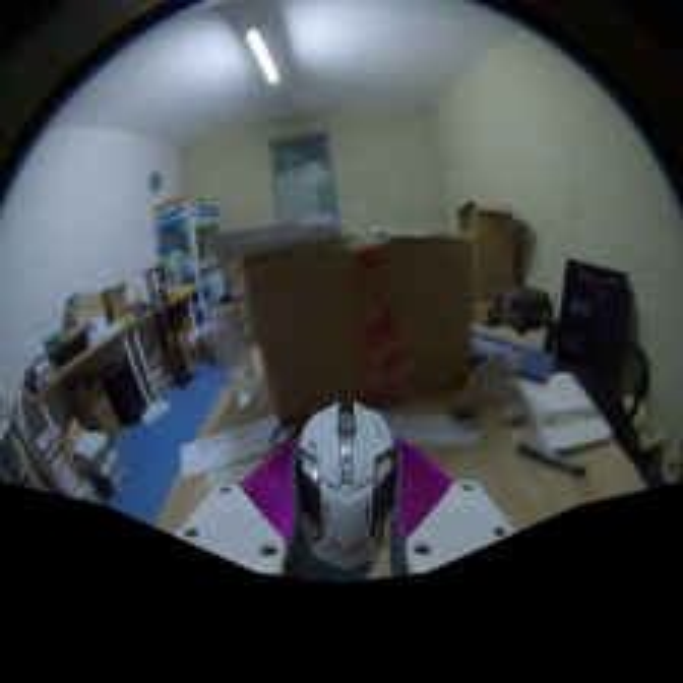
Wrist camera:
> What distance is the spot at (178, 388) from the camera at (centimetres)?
205.4 cm.
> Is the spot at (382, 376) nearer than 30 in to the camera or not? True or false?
True.
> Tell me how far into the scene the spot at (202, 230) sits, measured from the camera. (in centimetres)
283.5 cm.
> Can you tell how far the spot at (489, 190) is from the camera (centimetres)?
205.7 cm.
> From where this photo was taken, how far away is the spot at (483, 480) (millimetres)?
307 mm.
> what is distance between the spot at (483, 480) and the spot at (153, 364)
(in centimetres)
271.7 cm.
